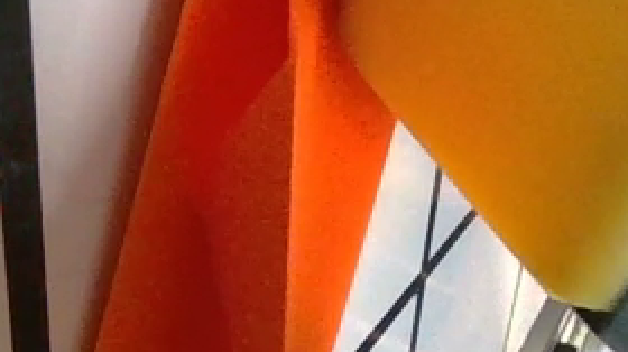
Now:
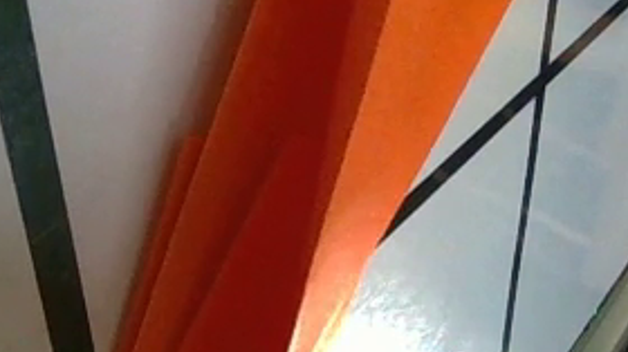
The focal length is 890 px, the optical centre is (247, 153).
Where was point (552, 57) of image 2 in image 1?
[432, 254]
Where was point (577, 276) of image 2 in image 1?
out of view
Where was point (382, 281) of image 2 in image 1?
out of view
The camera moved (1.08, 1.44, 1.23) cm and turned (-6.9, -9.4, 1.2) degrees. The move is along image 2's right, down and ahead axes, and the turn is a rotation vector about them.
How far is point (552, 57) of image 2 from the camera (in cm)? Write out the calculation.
In image 1: (432, 254)
Lens distortion: small
With the camera's turn undone = (432, 254) rotated by (6.9, 9.4, -1.2) degrees = (591, 143)
Shift in y = 143 - 57 = 86 px
Pixels from centre = 143 - 153 = -10 px
Depth = (focal length · move down - pixels from centre · move ahead) / shift = (890 · 1.44 - (-10) · 1.23) / 86 = (1281.6 - (-12.3)) / 86 = 1293.9 / 86 = 15.0 cm
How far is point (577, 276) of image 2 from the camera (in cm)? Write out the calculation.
In image 1: out of view, so can't triangulate
Depth ≈ 21.5 cm
